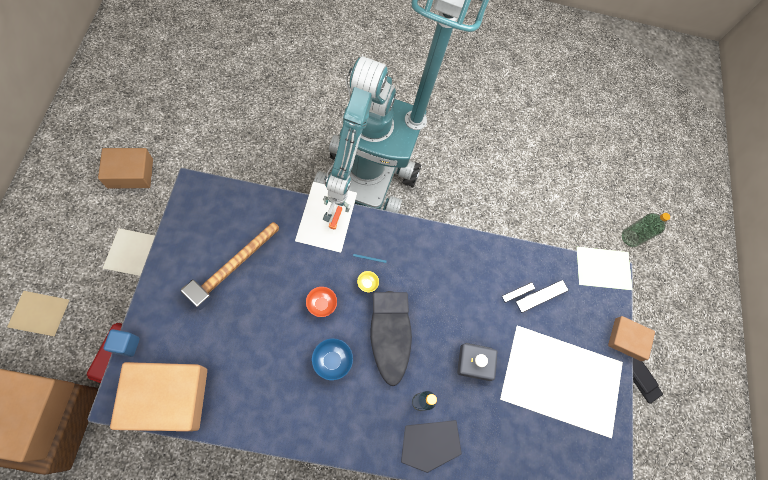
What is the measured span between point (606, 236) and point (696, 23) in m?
1.770

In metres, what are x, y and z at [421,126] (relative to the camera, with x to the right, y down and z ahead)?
(0.149, -0.452, 1.999)

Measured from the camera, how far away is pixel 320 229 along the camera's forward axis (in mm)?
1927

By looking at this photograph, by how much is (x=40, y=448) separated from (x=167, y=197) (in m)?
1.270

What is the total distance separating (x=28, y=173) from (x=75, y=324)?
87.1 centimetres

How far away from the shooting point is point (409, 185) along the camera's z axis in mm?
2782

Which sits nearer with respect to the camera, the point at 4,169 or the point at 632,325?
the point at 632,325

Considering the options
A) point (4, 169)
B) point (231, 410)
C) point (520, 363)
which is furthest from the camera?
point (4, 169)

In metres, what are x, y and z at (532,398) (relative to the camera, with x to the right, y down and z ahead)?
(0.532, 0.568, 1.799)

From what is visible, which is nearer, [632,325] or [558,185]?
[632,325]

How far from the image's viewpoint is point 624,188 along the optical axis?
301.3 cm

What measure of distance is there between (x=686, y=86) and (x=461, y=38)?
154.2 centimetres

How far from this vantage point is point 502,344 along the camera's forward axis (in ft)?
6.097

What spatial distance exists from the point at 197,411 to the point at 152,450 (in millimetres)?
878

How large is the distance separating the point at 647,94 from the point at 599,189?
2.754 feet

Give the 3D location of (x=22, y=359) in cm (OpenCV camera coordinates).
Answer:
(-166.2, 55.0, 230.9)

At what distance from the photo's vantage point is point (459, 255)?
1961 mm

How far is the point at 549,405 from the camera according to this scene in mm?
1798

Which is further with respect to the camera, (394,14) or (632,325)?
(394,14)

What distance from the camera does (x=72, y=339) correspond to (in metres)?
2.363

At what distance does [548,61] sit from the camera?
129.23 inches

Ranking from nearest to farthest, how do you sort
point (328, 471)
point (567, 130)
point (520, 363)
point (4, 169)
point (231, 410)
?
1. point (231, 410)
2. point (520, 363)
3. point (328, 471)
4. point (4, 169)
5. point (567, 130)

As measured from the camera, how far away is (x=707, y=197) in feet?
10.040
